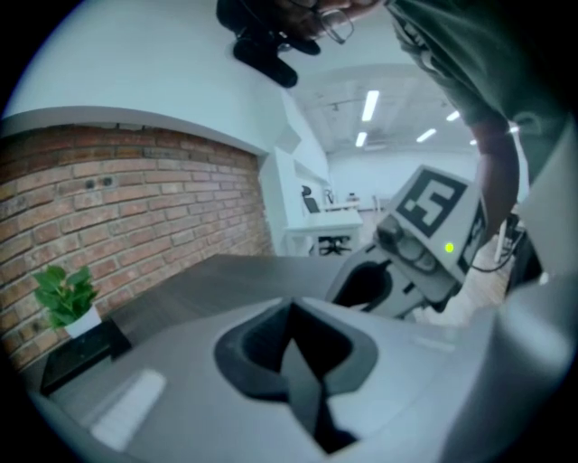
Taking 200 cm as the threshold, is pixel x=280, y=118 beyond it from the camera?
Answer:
no
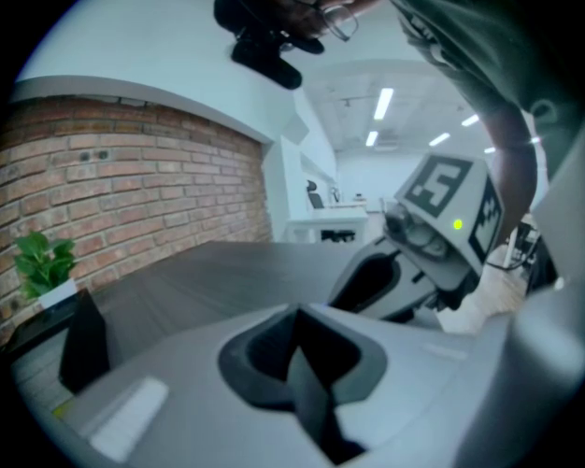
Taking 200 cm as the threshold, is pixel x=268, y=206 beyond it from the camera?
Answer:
no
